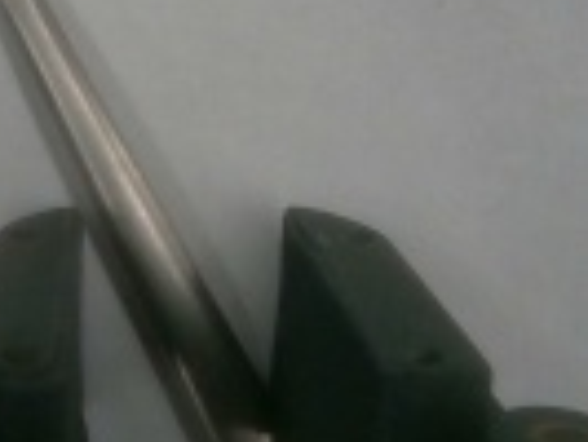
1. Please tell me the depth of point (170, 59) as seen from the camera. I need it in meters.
Around 0.109 meters.
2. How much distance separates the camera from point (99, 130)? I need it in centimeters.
That's 10.7 centimeters.
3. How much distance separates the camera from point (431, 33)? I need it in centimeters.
Its depth is about 11.5 centimeters.
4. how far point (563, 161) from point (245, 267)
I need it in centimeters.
3.9 centimeters or so.
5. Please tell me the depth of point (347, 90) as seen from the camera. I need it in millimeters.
The depth is 114 millimeters.
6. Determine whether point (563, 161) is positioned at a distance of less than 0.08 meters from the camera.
No.
